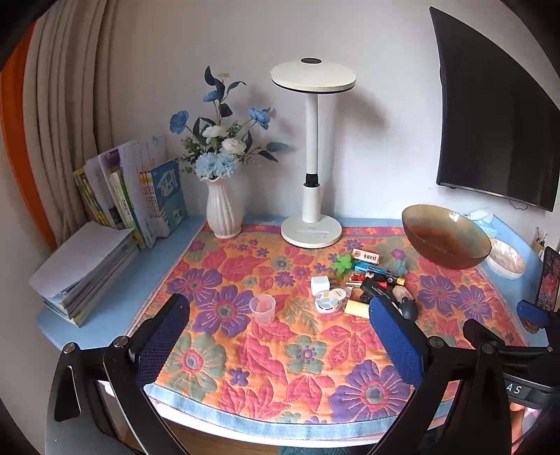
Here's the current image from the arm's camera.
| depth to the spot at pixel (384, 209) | 0.615 m. |
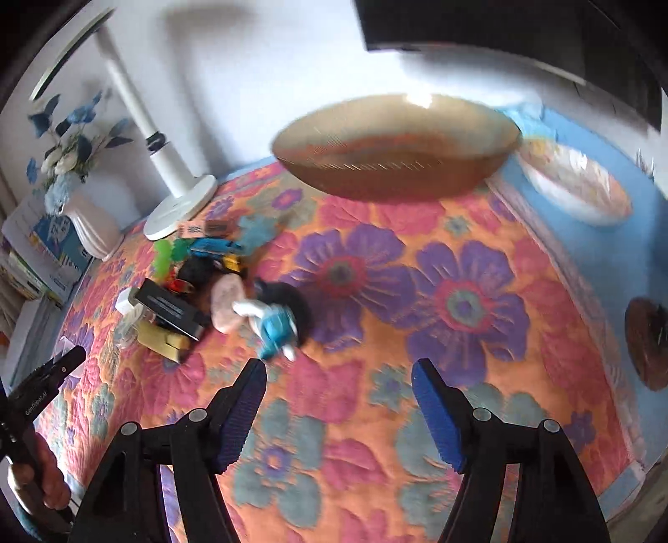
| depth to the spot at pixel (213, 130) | 0.362 m. |
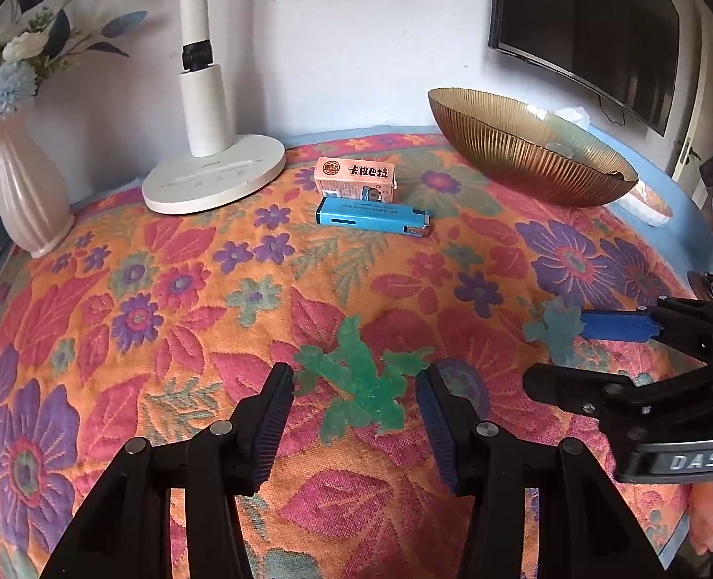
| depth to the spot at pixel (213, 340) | 0.146 m. |
